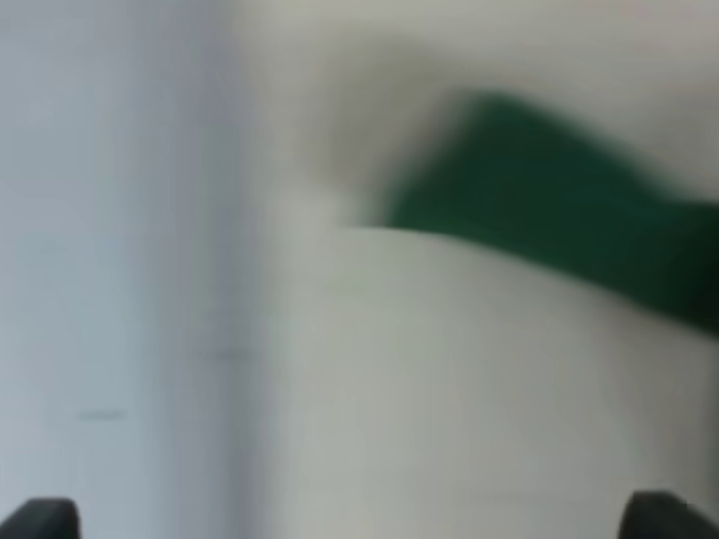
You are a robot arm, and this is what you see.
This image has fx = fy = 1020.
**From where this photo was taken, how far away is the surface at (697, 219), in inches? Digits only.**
8.7

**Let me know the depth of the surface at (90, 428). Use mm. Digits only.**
236

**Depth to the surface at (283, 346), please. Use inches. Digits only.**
8.9

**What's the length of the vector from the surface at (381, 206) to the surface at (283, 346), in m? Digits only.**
0.038

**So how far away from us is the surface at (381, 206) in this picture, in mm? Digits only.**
219

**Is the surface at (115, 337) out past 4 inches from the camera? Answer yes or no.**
yes

